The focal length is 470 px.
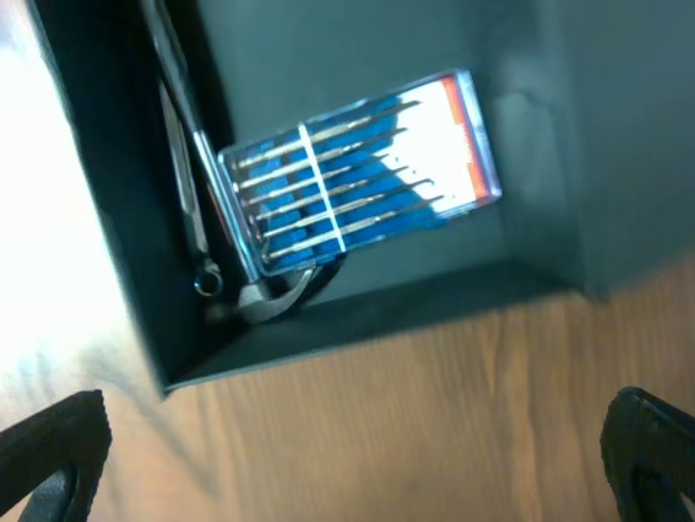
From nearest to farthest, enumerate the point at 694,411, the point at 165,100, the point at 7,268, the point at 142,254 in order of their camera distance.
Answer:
the point at 142,254, the point at 165,100, the point at 7,268, the point at 694,411

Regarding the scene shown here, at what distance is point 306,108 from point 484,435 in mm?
220

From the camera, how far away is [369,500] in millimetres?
297

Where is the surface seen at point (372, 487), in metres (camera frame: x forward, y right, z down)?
(0.295, 0.016, 0.142)

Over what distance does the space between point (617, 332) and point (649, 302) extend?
25 mm

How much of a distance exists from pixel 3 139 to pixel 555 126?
0.276 m

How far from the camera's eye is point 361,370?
0.281 metres

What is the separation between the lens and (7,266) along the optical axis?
10.29 inches

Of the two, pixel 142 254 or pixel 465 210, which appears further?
pixel 465 210

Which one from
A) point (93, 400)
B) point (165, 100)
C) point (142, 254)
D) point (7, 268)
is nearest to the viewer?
point (93, 400)

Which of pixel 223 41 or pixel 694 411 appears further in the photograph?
pixel 694 411

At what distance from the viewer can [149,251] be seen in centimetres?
21.0

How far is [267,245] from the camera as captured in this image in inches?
9.75

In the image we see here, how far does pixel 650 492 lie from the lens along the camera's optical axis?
83 mm

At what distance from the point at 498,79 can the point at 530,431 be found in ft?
0.678

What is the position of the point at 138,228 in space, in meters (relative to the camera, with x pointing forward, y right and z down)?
(0.204, -0.093, -0.014)

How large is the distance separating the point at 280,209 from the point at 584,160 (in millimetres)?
142

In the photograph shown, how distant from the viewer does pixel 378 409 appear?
0.286m

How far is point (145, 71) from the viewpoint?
0.231m

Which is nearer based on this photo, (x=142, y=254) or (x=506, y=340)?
(x=142, y=254)

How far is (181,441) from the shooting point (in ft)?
0.935

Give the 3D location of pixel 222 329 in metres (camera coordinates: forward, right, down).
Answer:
(0.247, -0.067, 0.036)

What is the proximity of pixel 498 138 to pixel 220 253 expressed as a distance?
155 mm
